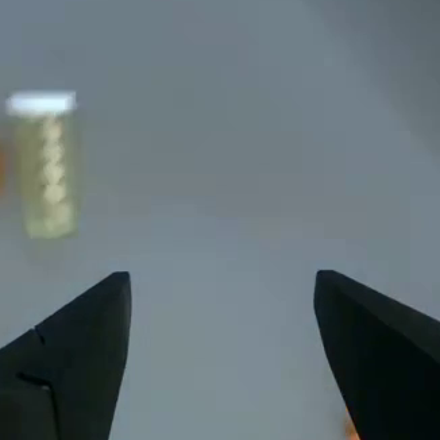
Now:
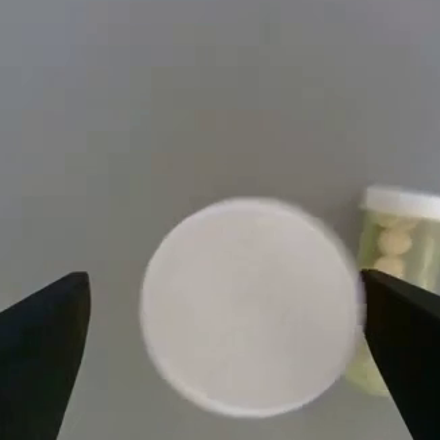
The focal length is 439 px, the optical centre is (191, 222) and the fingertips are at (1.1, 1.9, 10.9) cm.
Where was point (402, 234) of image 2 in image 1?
[52, 125]
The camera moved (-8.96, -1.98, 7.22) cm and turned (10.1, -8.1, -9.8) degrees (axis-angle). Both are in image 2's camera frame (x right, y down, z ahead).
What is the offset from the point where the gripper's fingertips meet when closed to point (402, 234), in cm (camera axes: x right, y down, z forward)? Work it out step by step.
In image 1: (52, 125)
Lens distortion: small
Without the rotation = (52, 125) rotated by (-10.1, 8.1, 9.8) degrees = (131, 190)
Shift in x = 131 − 402 = -271 px
Pixels from centre = 131 − 191 = -60 px
Depth = (focal length × move right − pixels from centre × move ahead) / shift = (439 × (-8.96) − (-60) × 7.22) / (-271) = (-3933.44 − (-433.2)) / (-271) = -3500.24 / (-271) = 12.9 cm
Right of the camera = (x − centre x) × depth / focal length = (402 − 191) × 12.9 / 439 = 6.2 cm
Down from the camera = (y − centre y) × depth / focal length = (234 − 222) × 12.9 / 439 = 0.4 cm
Offset = (right, down, depth) − fingertips = (6.2, 0.4, 12.9) − (1.1, 1.9, 10.9) = (5.1, -1.5, 2.0) cm
Between the fingers? no
